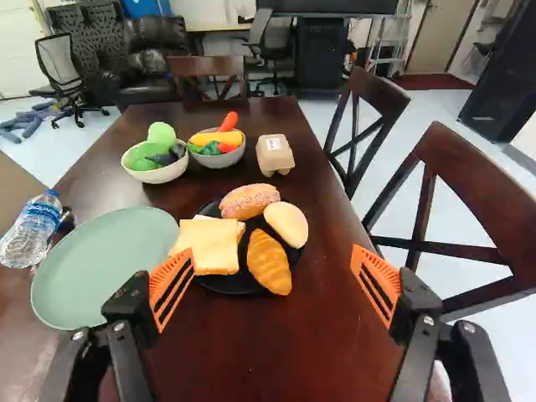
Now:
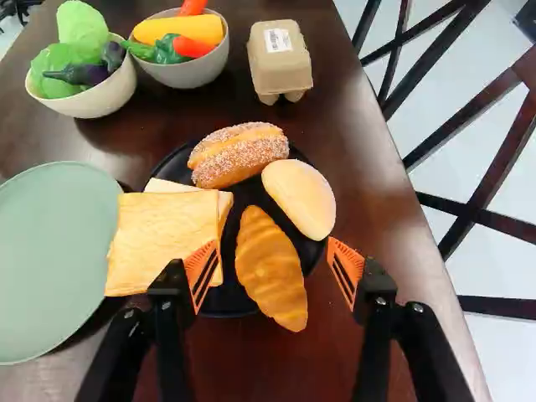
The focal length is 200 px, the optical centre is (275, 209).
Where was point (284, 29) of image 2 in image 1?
[277, 138]
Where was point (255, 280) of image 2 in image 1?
[258, 263]
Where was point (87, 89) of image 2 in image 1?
[162, 166]
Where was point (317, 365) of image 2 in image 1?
[300, 326]
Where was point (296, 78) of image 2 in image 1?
[284, 162]
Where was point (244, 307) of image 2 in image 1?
[251, 288]
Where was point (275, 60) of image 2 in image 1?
[272, 153]
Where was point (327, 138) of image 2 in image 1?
[304, 194]
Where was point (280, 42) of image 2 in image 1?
[275, 145]
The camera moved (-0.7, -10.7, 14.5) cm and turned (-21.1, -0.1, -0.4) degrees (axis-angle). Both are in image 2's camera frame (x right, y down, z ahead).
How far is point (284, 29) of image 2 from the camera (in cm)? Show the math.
Match in image 1: (277, 138)
Lens distortion: small
Corrected for the turn = (277, 138) rotated by (21.1, 0.1, 0.4) degrees = (279, 37)
Parallax in y = 37 - 29 = 8 px, too small to triangulate
Estimated depth ≈ 32.4 cm
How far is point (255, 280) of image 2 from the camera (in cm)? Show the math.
Match in image 1: (258, 263)
Lens distortion: small
Corrected for the turn = (258, 263) rotated by (21.1, 0.1, 0.4) degrees = (259, 188)
Parallax in y = 188 - 280 = -92 px
Pixels from centre = 188 - 209 = -21 px
Depth = (focal length · move down - pixels from centre · move ahead) / parallax = (200 · (-10.7) - (-21) · 14.5) / (-92) = (-2140 - (-304.5)) / (-92) = -1835.5 / (-92) = 20.0 cm
